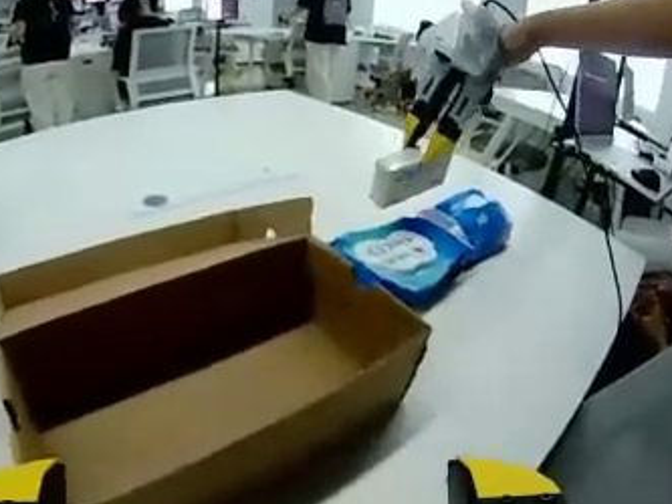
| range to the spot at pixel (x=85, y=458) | 0.25 meters. |
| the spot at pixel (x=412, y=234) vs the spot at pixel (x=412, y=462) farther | The spot at pixel (x=412, y=234). |
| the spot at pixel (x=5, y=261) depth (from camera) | 0.43 meters. |
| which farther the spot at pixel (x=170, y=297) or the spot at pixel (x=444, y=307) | The spot at pixel (x=444, y=307). |
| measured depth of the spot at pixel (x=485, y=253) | 0.58 meters. |
